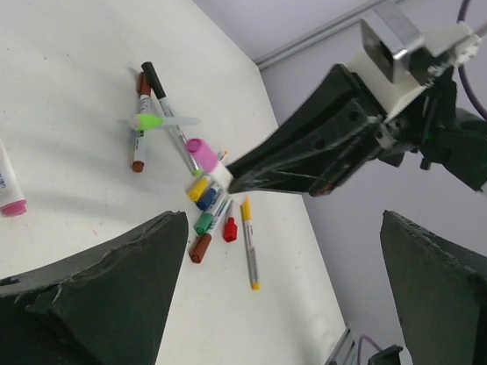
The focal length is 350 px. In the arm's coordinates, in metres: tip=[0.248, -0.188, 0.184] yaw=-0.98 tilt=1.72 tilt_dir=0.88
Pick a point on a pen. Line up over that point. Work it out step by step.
Pen: at (154, 85)
Spot straight below the gripper: (19, 325)
Offset right in the picture ≈ -0.051 m, ignoring height (the point only appears right of the landing spot because of the viewpoint)
Offset up in the picture ≈ 0.262 m
Picture right, in the arm's axes = (cos(yaw), sin(yaw)) = (cos(-0.98), sin(-0.98)) = (0.557, -0.830)
Picture up, in the arm's axes = (-sin(yaw), cos(yaw)) = (0.830, 0.557)
Move = offset right × picture right + offset up × picture up = -0.051 × (0.557, -0.830) + 0.262 × (0.830, 0.557) = (0.189, 0.188) m
Goal = tip + move = (0.248, -0.188) + (0.189, 0.188) = (0.437, 0.000) m
Distance to move = √(0.189² + 0.188²) = 0.267 m
Already lined up (within 0.02 m)? 0.267 ≥ 0.02, so no
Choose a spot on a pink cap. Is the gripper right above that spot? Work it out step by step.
Pink cap: at (14, 209)
Spot straight below the gripper: (19, 325)
Offset right in the picture ≈ -0.048 m
Offset up in the picture ≈ 0.045 m
Picture right, in the arm's axes = (cos(yaw), sin(yaw)) = (cos(-0.98), sin(-0.98)) = (0.557, -0.830)
Picture up, in the arm's axes = (-sin(yaw), cos(yaw)) = (0.830, 0.557)
Move = offset right × picture right + offset up × picture up = -0.048 × (0.557, -0.830) + 0.045 × (0.830, 0.557) = (0.011, 0.065) m
Goal = tip + move = (0.248, -0.188) + (0.011, 0.065) = (0.259, -0.123) m
Distance to move = √(0.011² + 0.065²) = 0.066 m
Lined up (within 0.02 m)? 0.066 ≥ 0.02, so no
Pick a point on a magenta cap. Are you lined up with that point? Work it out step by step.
Magenta cap: at (197, 147)
Spot straight below the gripper: (19, 325)
Offset right in the picture ≈ -0.023 m, ignoring height (the point only appears right of the landing spot because of the viewpoint)
Offset up in the picture ≈ 0.071 m
Picture right, in the arm's axes = (cos(yaw), sin(yaw)) = (cos(-0.98), sin(-0.98)) = (0.557, -0.830)
Picture up, in the arm's axes = (-sin(yaw), cos(yaw)) = (0.830, 0.557)
Move = offset right × picture right + offset up × picture up = -0.023 × (0.557, -0.830) + 0.071 × (0.830, 0.557) = (0.046, 0.059) m
Goal = tip + move = (0.248, -0.188) + (0.046, 0.059) = (0.294, -0.129) m
Distance to move = √(0.046² + 0.059²) = 0.075 m
Lined up (within 0.02 m)? 0.075 ≥ 0.02, so no
